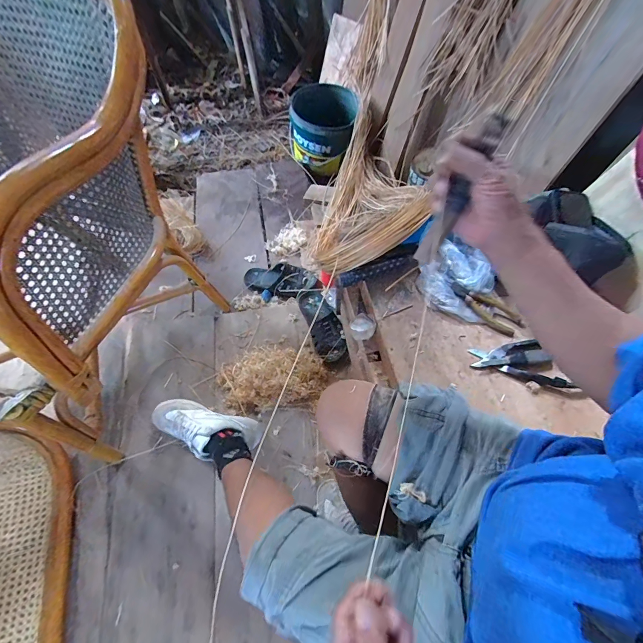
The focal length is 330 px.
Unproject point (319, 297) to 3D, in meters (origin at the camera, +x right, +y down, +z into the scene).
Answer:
(-0.006, -0.077, 1.040)

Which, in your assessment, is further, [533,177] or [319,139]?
[319,139]

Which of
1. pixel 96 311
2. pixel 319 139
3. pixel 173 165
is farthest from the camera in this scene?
pixel 173 165

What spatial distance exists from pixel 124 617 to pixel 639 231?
1.25 metres

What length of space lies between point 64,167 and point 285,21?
2078 mm

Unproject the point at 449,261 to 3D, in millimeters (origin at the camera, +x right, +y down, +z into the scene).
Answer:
(267, -126, 689)

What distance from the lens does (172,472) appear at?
802 millimetres

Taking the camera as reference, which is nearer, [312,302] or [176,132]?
[312,302]

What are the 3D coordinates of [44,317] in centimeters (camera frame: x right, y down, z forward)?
(-41.1, -0.6, 48.9)

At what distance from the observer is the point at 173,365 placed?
0.94 metres

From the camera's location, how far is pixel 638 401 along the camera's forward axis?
0.26 meters

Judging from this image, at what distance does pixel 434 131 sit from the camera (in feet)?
3.85

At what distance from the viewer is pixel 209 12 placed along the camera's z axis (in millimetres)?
1897

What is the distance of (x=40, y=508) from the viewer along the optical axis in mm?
731

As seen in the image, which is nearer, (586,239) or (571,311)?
(571,311)

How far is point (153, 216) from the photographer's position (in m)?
0.70

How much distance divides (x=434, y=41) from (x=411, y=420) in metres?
1.12

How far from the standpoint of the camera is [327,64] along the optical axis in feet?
5.00

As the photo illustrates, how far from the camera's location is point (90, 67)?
0.54 meters

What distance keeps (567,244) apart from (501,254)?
0.35 meters

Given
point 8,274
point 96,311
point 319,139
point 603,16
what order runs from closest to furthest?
1. point 8,274
2. point 96,311
3. point 603,16
4. point 319,139

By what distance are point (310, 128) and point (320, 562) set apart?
1413mm

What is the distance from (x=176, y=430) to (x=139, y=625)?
37.6 centimetres
